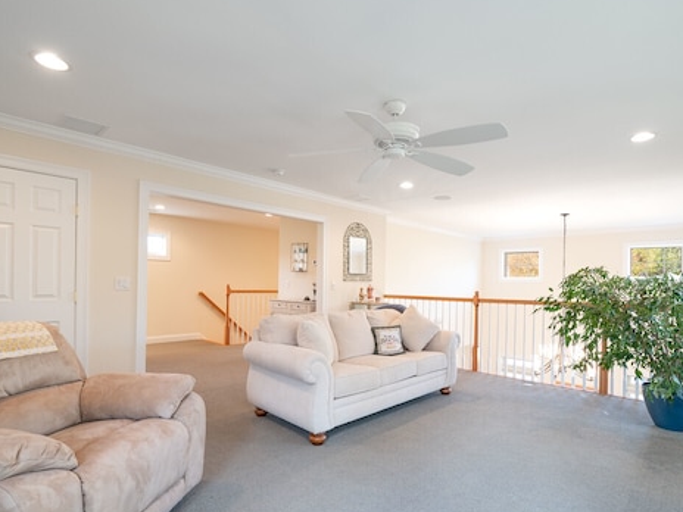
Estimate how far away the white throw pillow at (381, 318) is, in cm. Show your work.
Endpoints: (366, 317), (400, 315)
Physical size ≈ 38.7 cm
Size in pixels = sqrt((400 - 366)^2 + (317 - 315)^2) = 34 px
Focal length ≈ 380 px
Depth = focal length * physical size / size in pixels = 380 * 38.7 / 34 = 432.5 cm
